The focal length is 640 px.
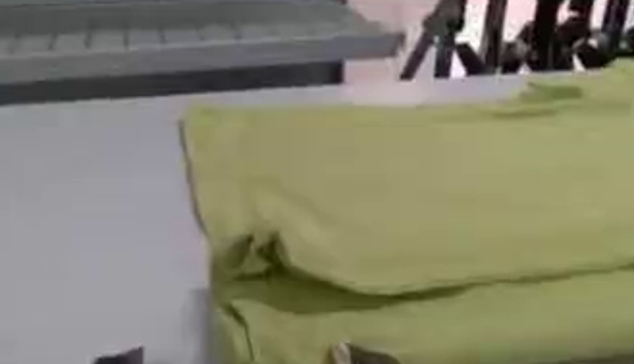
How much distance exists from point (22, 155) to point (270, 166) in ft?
0.53

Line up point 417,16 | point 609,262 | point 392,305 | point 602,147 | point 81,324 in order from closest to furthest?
point 81,324 → point 392,305 → point 609,262 → point 602,147 → point 417,16

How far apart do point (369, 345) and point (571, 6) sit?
1177mm

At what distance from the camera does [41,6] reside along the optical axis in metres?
1.14

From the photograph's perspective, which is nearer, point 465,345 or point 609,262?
point 465,345

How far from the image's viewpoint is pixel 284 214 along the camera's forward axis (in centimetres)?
32.2

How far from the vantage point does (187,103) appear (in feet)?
1.62

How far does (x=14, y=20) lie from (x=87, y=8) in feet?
0.45

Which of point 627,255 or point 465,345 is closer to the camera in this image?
point 465,345

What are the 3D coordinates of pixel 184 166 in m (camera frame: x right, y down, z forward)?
(-0.082, -0.009, 0.382)

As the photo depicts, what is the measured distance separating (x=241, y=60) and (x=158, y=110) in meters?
0.50

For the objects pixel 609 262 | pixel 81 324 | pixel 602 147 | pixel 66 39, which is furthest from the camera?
pixel 66 39

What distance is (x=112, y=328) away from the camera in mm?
235

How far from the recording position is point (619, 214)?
0.34 metres

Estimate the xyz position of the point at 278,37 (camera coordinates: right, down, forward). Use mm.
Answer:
(-62, -219, 981)

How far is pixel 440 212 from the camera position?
1.107ft

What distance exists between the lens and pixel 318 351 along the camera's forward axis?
229mm

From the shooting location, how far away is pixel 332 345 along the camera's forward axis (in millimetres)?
229

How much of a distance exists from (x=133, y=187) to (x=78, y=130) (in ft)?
0.36

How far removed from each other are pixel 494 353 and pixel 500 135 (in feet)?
0.78

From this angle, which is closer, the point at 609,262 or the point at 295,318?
the point at 295,318

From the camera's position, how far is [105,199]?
0.34m

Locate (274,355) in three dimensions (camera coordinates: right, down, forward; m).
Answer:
(-0.015, 0.061, 0.224)
